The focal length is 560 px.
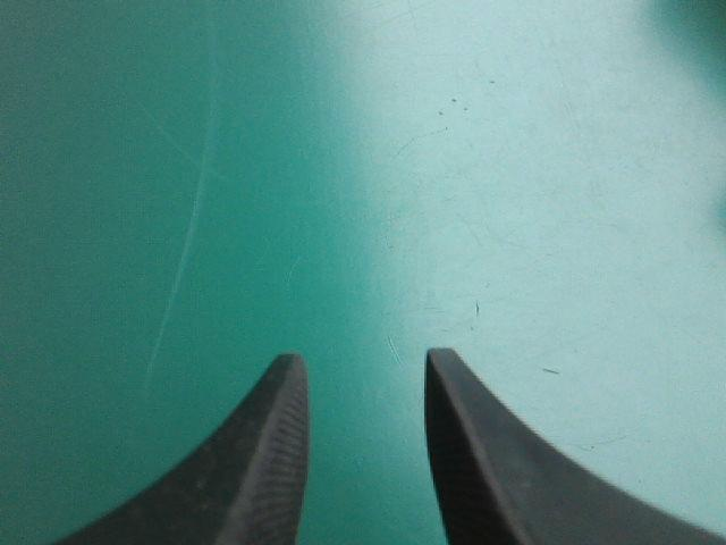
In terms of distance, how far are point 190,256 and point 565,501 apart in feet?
1.035

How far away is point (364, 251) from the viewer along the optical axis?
0.342 metres

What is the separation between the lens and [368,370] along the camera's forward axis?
1.027 feet

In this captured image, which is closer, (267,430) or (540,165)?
(267,430)

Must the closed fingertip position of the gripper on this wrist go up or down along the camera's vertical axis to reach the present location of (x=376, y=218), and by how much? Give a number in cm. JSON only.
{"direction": "up", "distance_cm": 4.8}

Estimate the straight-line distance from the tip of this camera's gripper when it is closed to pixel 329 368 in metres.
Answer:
0.200

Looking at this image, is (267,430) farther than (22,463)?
No

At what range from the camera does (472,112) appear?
1.230ft

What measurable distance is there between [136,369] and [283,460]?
264 millimetres

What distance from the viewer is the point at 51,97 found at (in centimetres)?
41.2

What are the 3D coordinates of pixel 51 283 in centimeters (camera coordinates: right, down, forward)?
(-19.1, 2.4, 35.3)

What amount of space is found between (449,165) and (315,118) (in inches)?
3.84

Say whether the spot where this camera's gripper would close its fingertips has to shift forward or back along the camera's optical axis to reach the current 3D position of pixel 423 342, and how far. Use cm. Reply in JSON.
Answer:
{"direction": "forward", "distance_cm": 19.6}

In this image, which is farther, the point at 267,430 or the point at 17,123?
the point at 17,123

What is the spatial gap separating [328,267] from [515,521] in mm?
282

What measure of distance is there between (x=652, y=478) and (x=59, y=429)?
314 millimetres

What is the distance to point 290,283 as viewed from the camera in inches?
13.32

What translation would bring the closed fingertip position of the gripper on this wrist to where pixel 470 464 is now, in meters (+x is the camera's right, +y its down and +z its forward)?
(0.014, -0.001, -0.041)

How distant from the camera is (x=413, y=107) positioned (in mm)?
381

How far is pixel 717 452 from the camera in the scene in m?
0.281

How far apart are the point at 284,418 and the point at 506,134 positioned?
310mm

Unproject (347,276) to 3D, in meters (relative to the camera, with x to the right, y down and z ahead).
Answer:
(-0.006, 0.019, 0.337)

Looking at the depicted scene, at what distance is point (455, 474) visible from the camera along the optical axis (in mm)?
90

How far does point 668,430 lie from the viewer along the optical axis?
11.30 inches

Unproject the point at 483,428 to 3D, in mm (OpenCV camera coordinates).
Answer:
(19, 27, 84)
